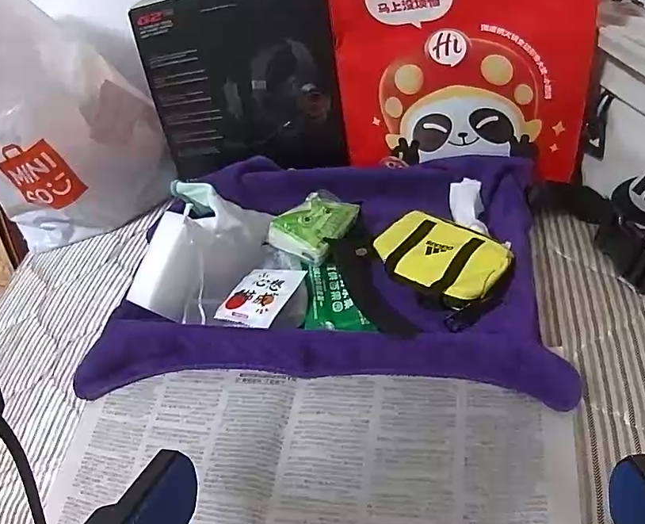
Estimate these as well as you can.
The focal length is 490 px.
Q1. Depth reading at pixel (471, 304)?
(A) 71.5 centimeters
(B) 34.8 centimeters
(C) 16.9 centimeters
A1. (B)

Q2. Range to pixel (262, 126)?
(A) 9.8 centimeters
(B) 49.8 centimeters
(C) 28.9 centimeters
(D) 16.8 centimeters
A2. (B)

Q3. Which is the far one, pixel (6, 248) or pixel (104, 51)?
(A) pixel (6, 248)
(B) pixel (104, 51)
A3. (A)

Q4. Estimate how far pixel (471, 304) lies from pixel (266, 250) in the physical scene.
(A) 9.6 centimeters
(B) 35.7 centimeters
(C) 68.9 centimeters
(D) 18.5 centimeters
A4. (D)

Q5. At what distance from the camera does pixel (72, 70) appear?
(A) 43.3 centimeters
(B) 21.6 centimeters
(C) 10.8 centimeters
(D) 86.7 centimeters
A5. (A)

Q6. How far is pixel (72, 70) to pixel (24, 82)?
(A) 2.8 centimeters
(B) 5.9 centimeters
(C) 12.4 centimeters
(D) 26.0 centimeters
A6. (B)

